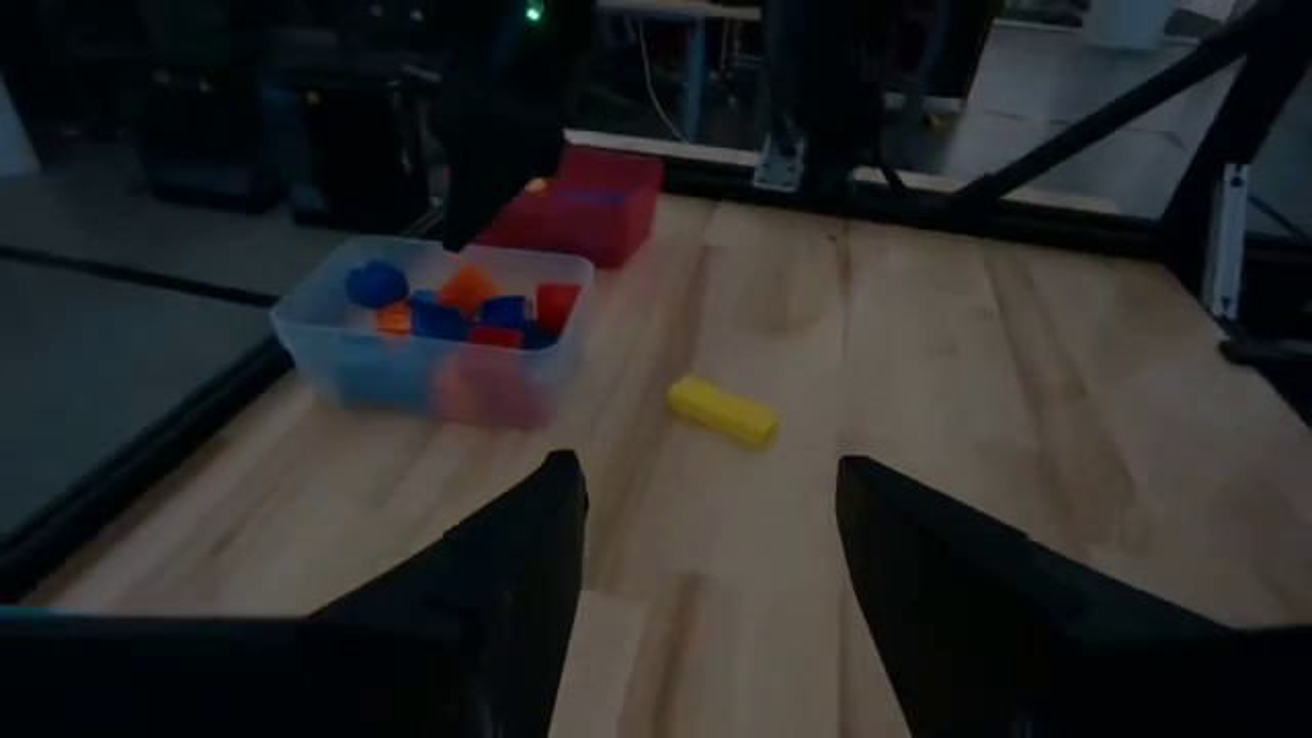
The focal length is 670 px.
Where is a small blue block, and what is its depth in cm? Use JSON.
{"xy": [376, 283], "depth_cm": 47.8}
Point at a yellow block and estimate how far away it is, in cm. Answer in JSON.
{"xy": [704, 402], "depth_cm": 44.3}
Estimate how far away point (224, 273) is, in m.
2.26
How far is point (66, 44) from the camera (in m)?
2.77
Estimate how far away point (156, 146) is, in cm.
260.0
